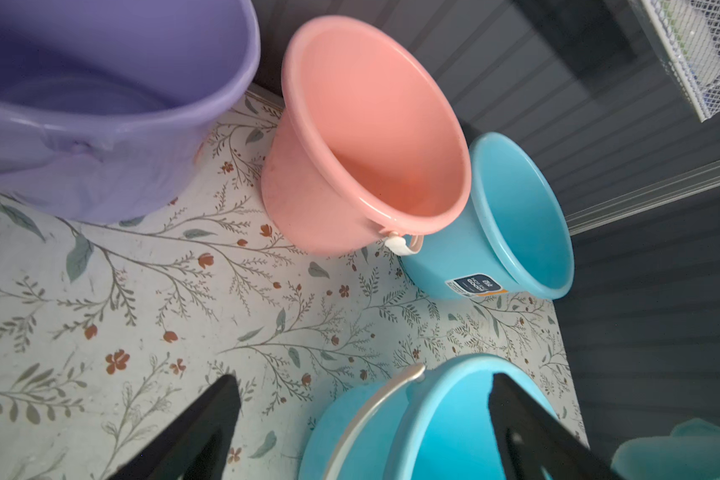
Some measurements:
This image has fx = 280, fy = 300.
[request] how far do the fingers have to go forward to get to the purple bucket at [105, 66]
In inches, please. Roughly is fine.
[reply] 10 inches
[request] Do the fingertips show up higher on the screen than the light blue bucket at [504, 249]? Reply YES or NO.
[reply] NO
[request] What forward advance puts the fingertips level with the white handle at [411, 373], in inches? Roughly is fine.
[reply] 3 inches
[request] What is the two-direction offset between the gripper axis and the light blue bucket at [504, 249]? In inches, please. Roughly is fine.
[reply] 6 inches to the right / 3 inches down
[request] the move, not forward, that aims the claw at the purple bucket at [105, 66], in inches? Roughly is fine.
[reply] 10 inches to the left / 4 inches up
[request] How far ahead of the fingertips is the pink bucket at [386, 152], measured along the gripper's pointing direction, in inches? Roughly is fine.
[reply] 13 inches
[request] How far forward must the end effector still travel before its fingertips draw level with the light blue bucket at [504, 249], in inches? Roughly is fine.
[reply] 8 inches
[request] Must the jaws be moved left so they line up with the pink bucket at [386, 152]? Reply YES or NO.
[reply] NO
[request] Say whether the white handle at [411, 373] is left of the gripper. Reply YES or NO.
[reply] NO
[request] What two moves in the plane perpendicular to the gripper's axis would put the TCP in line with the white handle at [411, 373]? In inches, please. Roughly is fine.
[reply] 1 inch to the right / 4 inches down
